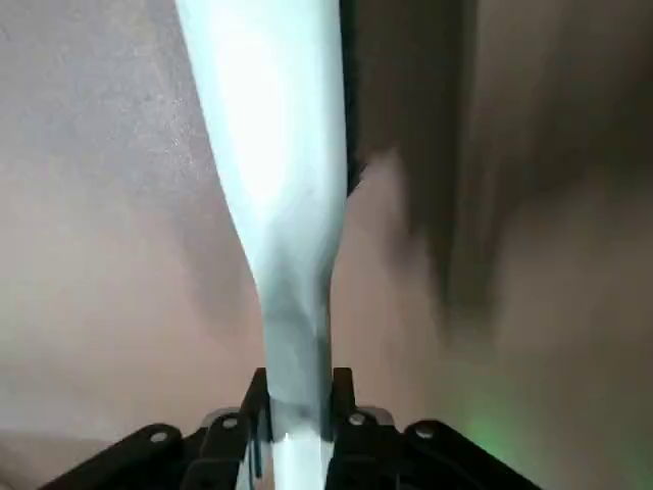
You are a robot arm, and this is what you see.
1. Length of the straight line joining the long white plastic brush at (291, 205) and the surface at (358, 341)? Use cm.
Close to 14.3 cm.
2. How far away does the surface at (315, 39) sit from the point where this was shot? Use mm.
Around 104 mm.
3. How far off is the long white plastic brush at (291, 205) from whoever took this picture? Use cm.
11.6 cm or so.
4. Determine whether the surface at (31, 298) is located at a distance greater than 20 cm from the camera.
yes
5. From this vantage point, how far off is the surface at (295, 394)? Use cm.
It's 12.8 cm away.
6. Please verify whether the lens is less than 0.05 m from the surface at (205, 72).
no
